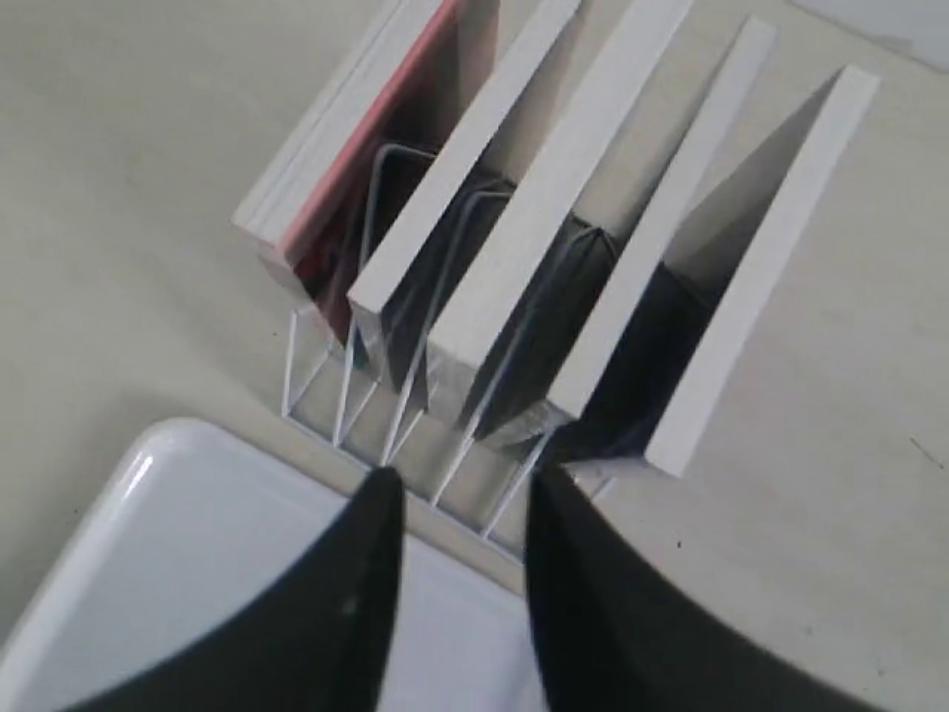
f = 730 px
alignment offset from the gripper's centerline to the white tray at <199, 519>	14.3 cm left, 16.4 cm down
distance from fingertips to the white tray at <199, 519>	31.9 cm
